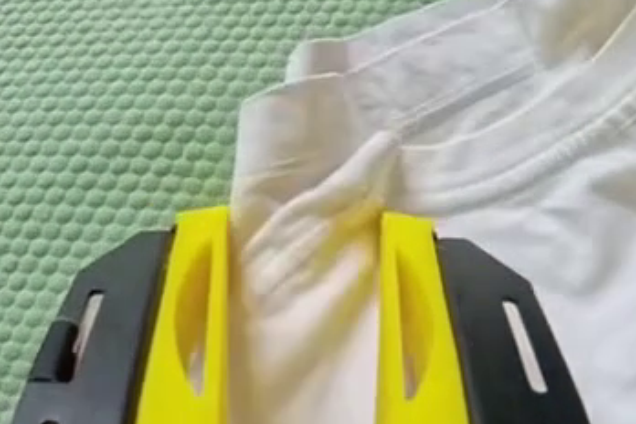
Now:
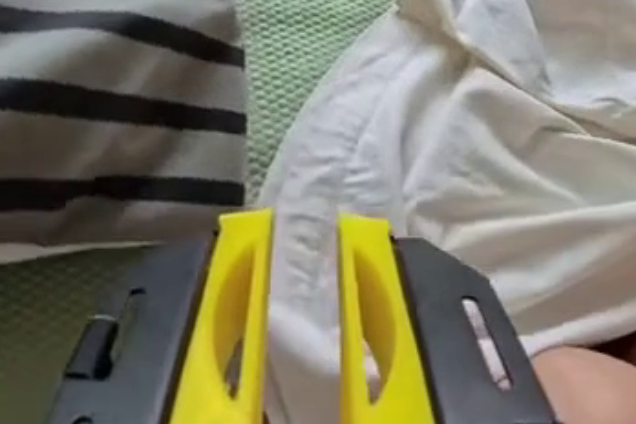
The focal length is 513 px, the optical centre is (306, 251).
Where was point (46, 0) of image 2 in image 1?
out of view
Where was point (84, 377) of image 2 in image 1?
on the gripper
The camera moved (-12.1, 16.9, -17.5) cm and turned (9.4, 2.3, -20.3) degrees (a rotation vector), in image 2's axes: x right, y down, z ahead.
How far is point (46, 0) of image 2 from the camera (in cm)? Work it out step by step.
Match in image 1: out of view, so can't triangulate
Estimated depth ≈ 15.3 cm
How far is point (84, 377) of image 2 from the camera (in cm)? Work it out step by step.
Match in image 1: it moves with the camera, so can't triangulate
Estimated depth ≈ 8.1 cm
